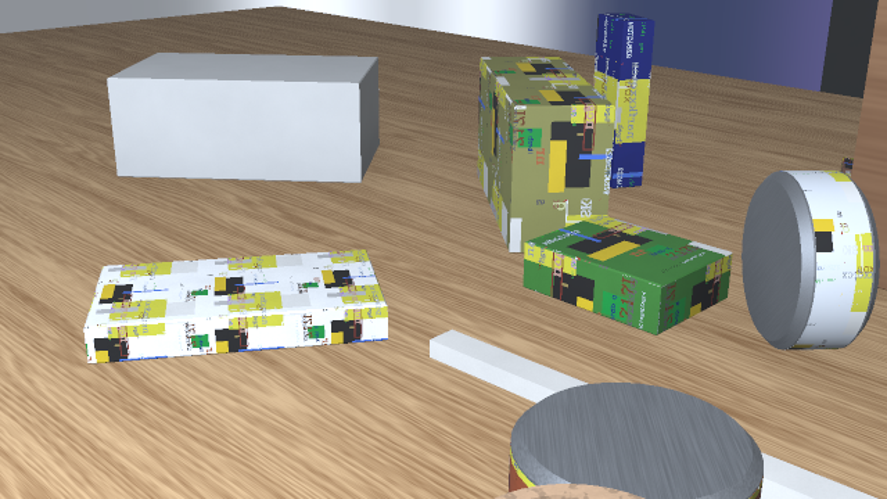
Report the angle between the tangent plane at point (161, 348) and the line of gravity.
0°
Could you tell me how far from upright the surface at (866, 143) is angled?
0°
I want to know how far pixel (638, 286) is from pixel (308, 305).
6.4 in
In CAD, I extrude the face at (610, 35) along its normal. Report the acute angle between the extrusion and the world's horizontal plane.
0°
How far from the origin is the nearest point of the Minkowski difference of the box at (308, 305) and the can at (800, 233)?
7.2 in
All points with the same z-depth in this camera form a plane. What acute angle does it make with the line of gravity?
21°
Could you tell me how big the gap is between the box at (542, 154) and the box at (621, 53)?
1.1 in
